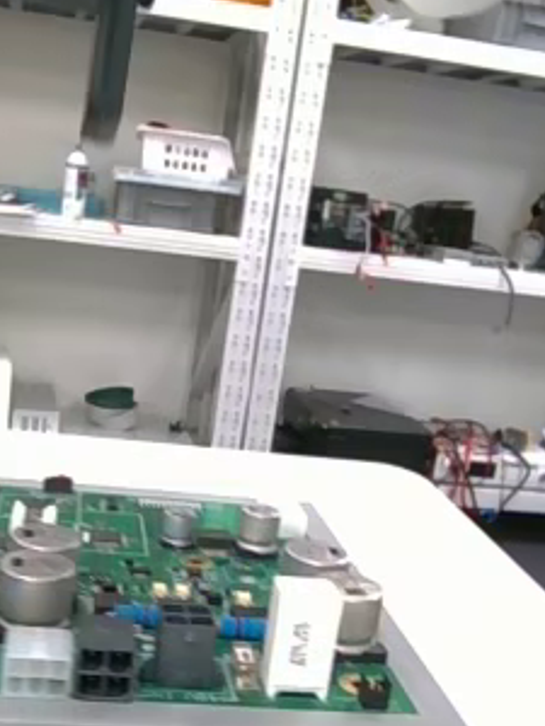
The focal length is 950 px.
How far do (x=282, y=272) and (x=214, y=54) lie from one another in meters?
0.833

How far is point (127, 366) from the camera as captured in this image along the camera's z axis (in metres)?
2.959

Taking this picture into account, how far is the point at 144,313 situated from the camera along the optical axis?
2.940 meters

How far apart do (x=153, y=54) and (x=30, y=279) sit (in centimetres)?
76.3

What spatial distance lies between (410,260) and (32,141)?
3.959 feet

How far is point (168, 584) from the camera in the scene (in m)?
0.273

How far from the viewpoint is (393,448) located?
9.129 feet

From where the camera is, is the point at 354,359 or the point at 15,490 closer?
the point at 15,490

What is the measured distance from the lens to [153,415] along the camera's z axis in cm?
299.9

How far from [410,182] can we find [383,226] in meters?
0.449

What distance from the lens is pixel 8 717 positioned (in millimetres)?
187

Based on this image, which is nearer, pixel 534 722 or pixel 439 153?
pixel 534 722

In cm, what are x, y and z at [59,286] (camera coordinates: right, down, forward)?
(-64.1, -22.5, 286.2)

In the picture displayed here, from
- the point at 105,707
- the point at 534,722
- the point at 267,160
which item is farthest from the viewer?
the point at 267,160

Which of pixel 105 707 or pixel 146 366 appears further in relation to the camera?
pixel 146 366

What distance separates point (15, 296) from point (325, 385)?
102.2cm

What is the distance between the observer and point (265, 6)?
259.5 cm

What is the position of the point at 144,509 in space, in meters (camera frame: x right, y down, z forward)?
(-0.047, 0.053, 0.339)

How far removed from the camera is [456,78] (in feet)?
10.943

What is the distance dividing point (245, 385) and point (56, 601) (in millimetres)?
2346

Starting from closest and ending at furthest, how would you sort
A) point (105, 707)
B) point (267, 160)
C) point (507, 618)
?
point (105, 707)
point (507, 618)
point (267, 160)

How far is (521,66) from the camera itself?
2876 mm

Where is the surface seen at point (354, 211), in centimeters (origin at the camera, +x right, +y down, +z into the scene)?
(22.5, -41.5, 274.9)
